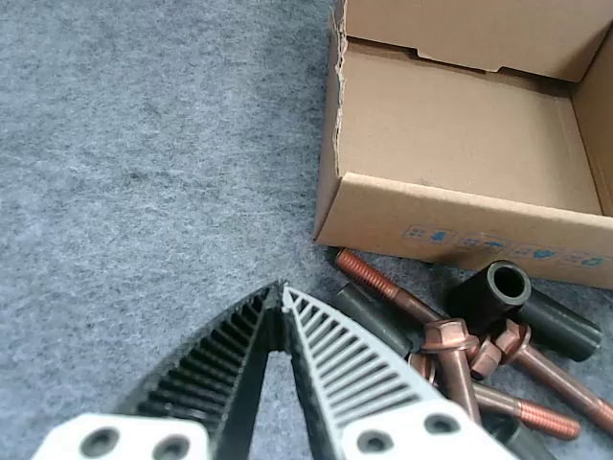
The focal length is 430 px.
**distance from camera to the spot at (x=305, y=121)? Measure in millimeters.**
Around 221mm.

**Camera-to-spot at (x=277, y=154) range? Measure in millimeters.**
Close to 208mm.

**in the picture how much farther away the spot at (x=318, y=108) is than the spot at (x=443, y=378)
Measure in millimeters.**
Around 70mm deeper.

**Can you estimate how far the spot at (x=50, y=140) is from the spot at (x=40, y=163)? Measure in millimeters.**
roughly 12mm

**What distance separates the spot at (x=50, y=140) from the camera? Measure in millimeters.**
Approximately 192mm.

